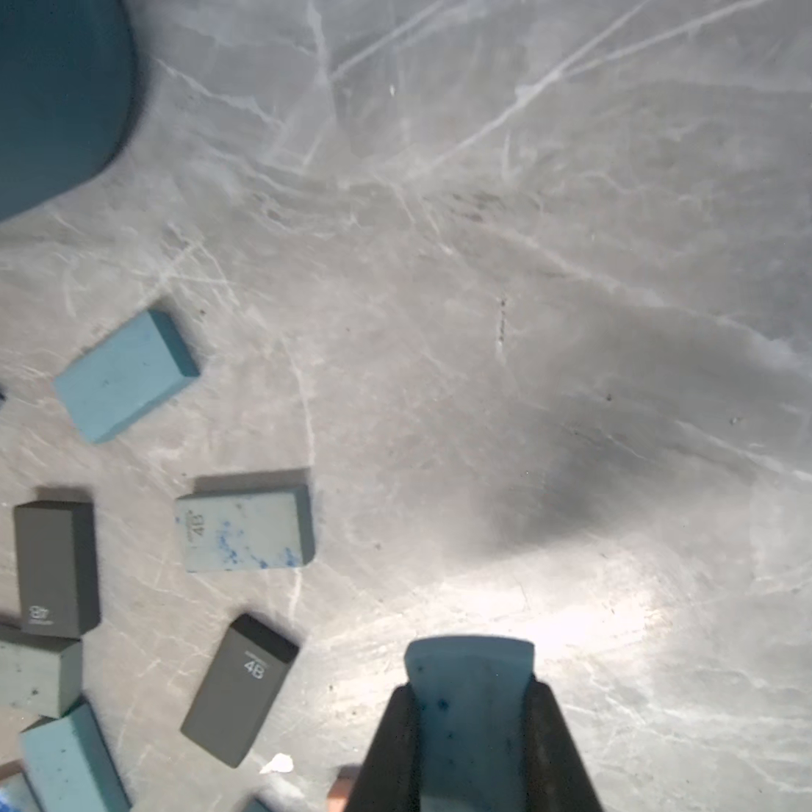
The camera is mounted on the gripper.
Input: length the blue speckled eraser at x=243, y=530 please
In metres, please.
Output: approximately 0.046m
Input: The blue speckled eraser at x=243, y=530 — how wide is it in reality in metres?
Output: approximately 0.024m
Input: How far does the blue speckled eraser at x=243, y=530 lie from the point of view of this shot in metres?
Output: approximately 0.167m
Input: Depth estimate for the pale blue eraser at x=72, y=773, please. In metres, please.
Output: approximately 0.186m
